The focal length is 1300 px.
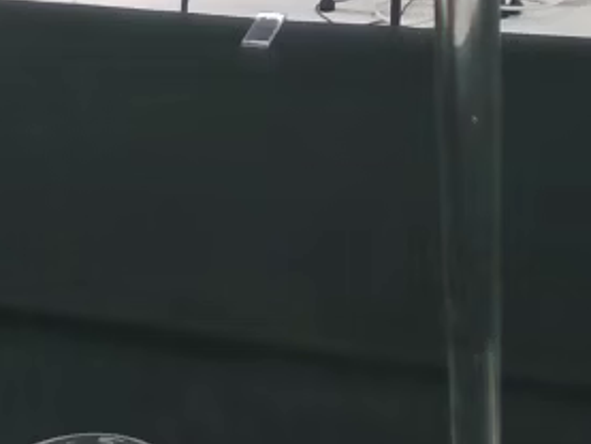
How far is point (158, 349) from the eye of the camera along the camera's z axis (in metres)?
0.58

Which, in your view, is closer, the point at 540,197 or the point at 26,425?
the point at 26,425

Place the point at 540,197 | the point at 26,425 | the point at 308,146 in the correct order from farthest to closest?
1. the point at 308,146
2. the point at 540,197
3. the point at 26,425

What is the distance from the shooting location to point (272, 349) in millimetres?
581

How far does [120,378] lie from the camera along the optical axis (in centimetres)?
56.6

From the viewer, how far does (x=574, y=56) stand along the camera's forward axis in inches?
31.87

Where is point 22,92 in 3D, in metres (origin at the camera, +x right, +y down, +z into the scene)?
(-0.165, -0.078, 0.794)

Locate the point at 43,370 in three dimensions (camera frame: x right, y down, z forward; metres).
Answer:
(-0.112, 0.066, 0.573)

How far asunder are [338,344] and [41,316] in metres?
0.14

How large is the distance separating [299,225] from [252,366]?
0.372 ft

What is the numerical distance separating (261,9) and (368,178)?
191.3cm

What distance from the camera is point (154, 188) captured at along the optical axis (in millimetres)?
698

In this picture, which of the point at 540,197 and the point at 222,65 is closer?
the point at 540,197

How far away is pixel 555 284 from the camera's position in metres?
0.61

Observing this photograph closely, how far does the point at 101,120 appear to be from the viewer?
763 millimetres

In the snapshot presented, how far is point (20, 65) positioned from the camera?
2.705 ft

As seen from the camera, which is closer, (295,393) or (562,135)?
(295,393)

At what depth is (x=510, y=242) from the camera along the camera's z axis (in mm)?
646

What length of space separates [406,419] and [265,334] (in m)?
0.09

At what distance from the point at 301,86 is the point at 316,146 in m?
0.07

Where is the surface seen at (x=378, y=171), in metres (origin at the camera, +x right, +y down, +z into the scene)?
(0.045, -0.027, 0.705)

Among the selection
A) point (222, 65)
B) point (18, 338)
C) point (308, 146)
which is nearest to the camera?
point (18, 338)

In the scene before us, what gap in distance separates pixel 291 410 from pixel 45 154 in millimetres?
260
